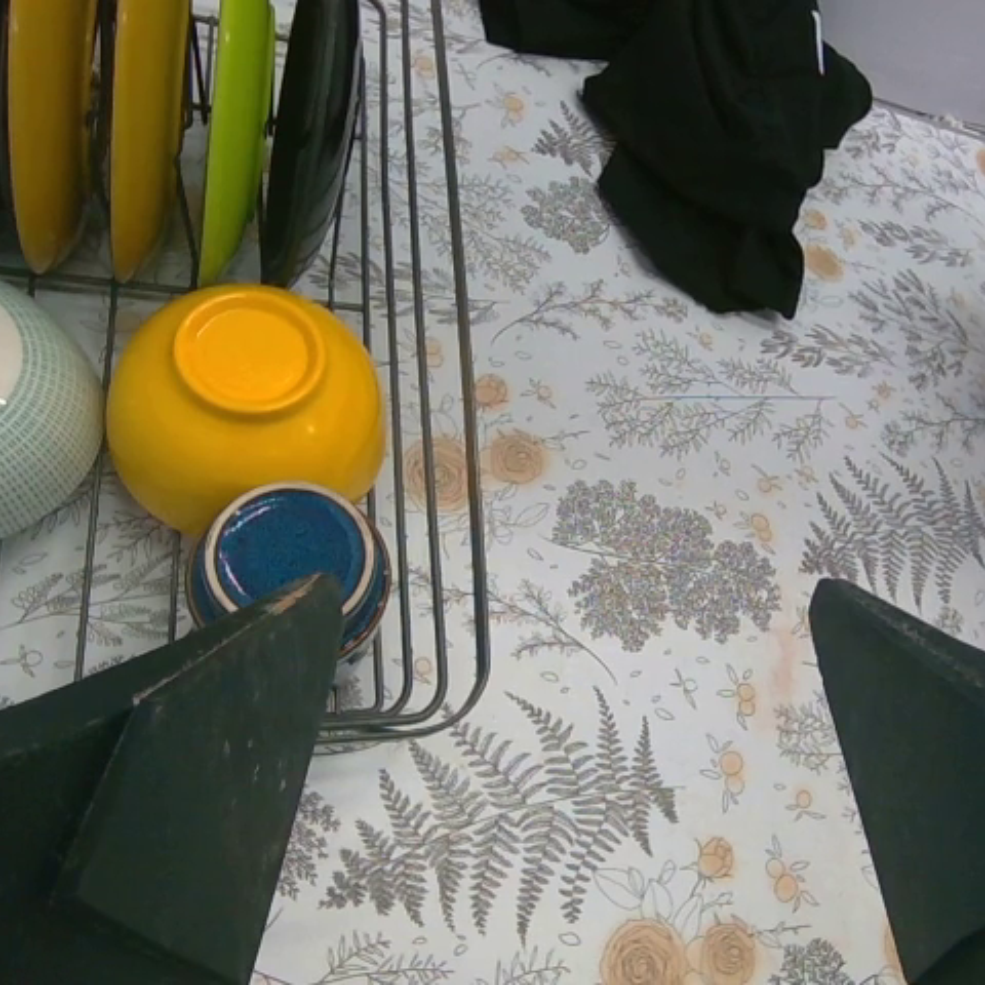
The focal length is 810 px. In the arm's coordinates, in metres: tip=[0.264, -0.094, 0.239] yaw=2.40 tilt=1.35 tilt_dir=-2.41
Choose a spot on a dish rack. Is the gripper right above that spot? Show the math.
Dish rack: at (401, 696)
Going straight down, the gripper lands at: (377, 757)
Gap right in the picture: about 0.007 m
Gap up in the picture: about 0.024 m
Picture right, in the arm's axes = (cos(yaw), sin(yaw)) = (cos(2.40), sin(2.40)) = (-0.737, 0.675)
Picture up, in the arm's axes = (-sin(yaw), cos(yaw)) = (-0.675, -0.737)
Move = gap right * picture right + gap up * picture up = 0.007 * (-0.737, 0.675) + 0.024 * (-0.675, -0.737) = (-0.021, -0.013) m
New position = tip + move = (0.264, -0.094) + (-0.021, -0.013) = (0.243, -0.107) m
Distance to move = sqrt((-0.021)^2 + (-0.013)^2) = 0.025 m
Lined up (within 0.02 m)? 0.025 >= 0.02, so no
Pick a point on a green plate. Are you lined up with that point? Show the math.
Green plate: at (245, 46)
Going straight down, the gripper lands at: (377, 757)
Gap right in the picture: about -0.094 m
Gap up in the picture: about 0.212 m
Picture right, in the arm's axes = (cos(yaw), sin(yaw)) = (cos(2.40), sin(2.40)) = (-0.737, 0.675)
Picture up, in the arm's axes = (-sin(yaw), cos(yaw)) = (-0.675, -0.737)
Move = gap right * picture right + gap up * picture up = -0.094 * (-0.737, 0.675) + 0.212 * (-0.675, -0.737) = (-0.074, -0.220) m
New position = tip + move = (0.264, -0.094) + (-0.074, -0.220) = (0.190, -0.314) m
Distance to move = sqrt((-0.074)^2 + (-0.220)^2) = 0.232 m
Lined up (within 0.02 m)? 0.232 >= 0.02, so no
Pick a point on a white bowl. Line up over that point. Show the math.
White bowl: at (21, 390)
Going straight down, the gripper lands at: (377, 757)
Gap right in the picture: about -0.145 m
Gap up in the picture: about 0.103 m
Picture right, in the arm's axes = (cos(yaw), sin(yaw)) = (cos(2.40), sin(2.40)) = (-0.737, 0.675)
Picture up, in the arm's axes = (-sin(yaw), cos(yaw)) = (-0.675, -0.737)
Move = gap right * picture right + gap up * picture up = -0.145 * (-0.737, 0.675) + 0.103 * (-0.675, -0.737) = (0.037, -0.174) m
New position = tip + move = (0.264, -0.094) + (0.037, -0.174) = (0.301, -0.268) m
Distance to move = sqrt(0.037^2 + (-0.174)^2) = 0.178 m
Lined up to begin with (within 0.02 m)? 0.178 >= 0.02, so no
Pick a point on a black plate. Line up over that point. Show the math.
Black plate: at (323, 62)
Going straight down, the gripper lands at: (377, 757)
Gap right in the picture: about -0.068 m
Gap up in the picture: about 0.217 m
Picture right, in the arm's axes = (cos(yaw), sin(yaw)) = (cos(2.40), sin(2.40)) = (-0.737, 0.675)
Picture up, in the arm's axes = (-sin(yaw), cos(yaw)) = (-0.675, -0.737)
Move = gap right * picture right + gap up * picture up = -0.068 * (-0.737, 0.675) + 0.217 * (-0.675, -0.737) = (-0.096, -0.206) m
New position = tip + move = (0.264, -0.094) + (-0.096, -0.206) = (0.168, -0.300) m
Distance to move = sqrt((-0.096)^2 + (-0.206)^2) = 0.227 m
Lined up to begin with (within 0.02 m)? 0.227 >= 0.02, so no
